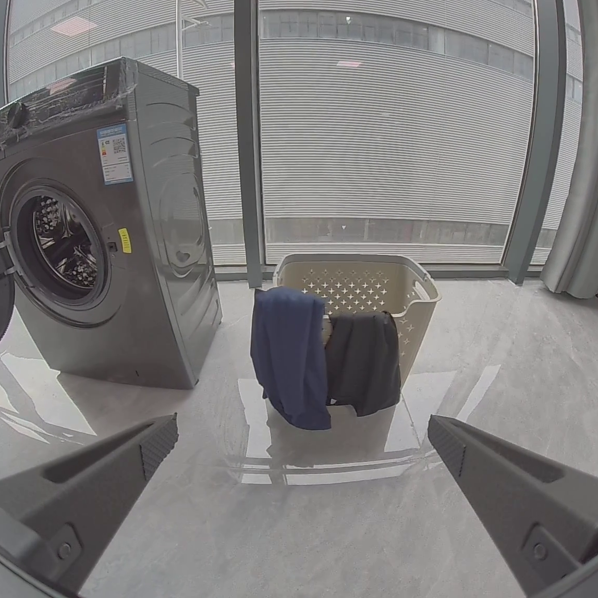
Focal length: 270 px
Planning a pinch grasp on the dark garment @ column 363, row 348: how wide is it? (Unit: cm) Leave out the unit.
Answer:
16.1
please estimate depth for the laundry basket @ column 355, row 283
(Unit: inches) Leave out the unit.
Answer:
31.4
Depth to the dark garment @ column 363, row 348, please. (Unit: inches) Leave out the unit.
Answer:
22.0
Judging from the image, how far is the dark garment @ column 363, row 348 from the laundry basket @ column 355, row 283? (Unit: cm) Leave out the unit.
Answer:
27.6
